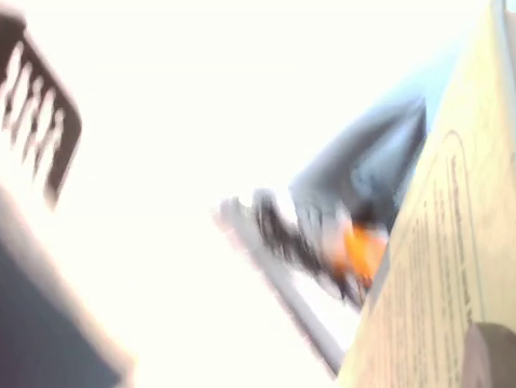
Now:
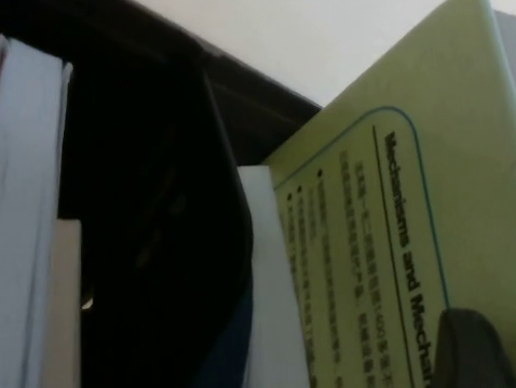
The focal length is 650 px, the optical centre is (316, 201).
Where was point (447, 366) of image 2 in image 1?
on the gripper
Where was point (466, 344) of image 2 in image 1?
on the gripper
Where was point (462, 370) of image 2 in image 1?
on the gripper
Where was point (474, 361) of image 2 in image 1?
on the gripper
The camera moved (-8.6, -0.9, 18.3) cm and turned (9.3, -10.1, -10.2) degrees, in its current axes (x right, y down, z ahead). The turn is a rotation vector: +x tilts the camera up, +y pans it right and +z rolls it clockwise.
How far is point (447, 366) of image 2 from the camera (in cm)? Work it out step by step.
In image 1: it moves with the camera, so can't triangulate
Depth by eye ≈ 9.7 cm
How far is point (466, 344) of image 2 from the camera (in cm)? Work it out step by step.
In image 1: it moves with the camera, so can't triangulate
Depth by eye ≈ 9.9 cm
